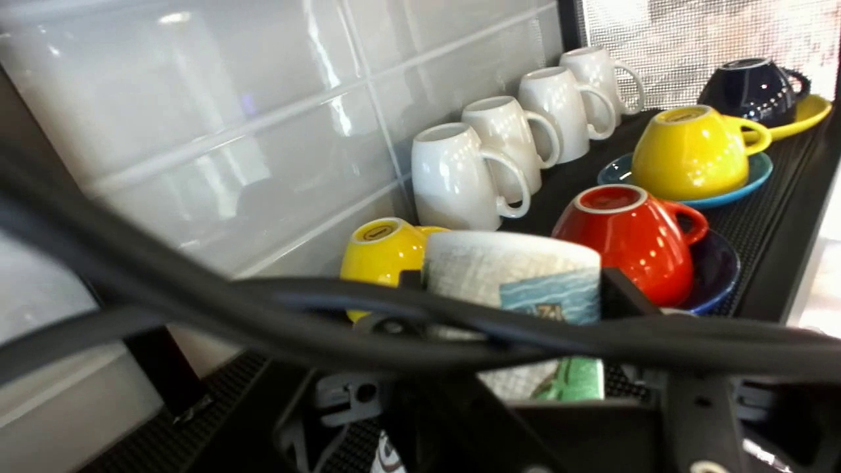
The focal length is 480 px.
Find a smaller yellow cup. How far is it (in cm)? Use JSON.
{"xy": [690, 153], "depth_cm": 39.0}
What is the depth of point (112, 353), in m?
0.326
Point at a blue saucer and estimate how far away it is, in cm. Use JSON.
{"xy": [614, 175], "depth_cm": 45.4}
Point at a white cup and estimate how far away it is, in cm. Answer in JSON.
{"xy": [460, 202], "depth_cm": 45.4}
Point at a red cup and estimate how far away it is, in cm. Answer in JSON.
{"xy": [614, 221], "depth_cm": 29.3}
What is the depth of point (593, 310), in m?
0.147
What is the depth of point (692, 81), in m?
0.699
